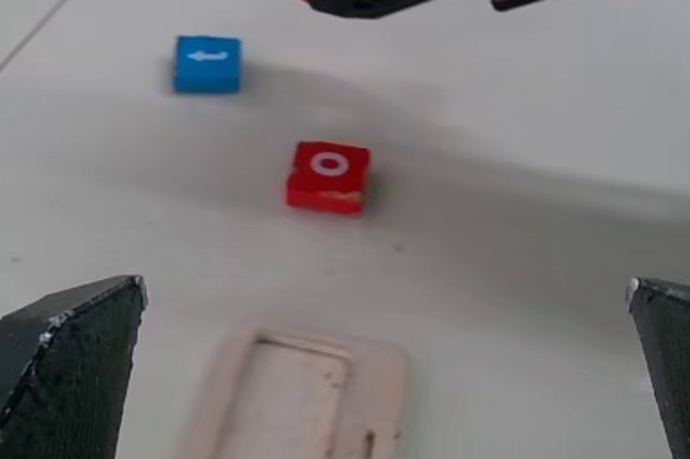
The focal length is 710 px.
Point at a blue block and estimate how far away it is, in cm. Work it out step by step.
Location: (206, 68)
Edge pixels: (176, 64), (240, 64)
Span in the image = 240 - 176 = 64 px
True span ~ 2.8 cm
Depth = focal length * true span / span in the image = 710 * 2.8 / 64 = 31.1 cm
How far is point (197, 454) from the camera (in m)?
0.201
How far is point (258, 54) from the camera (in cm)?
33.4
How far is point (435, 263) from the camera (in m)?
0.261
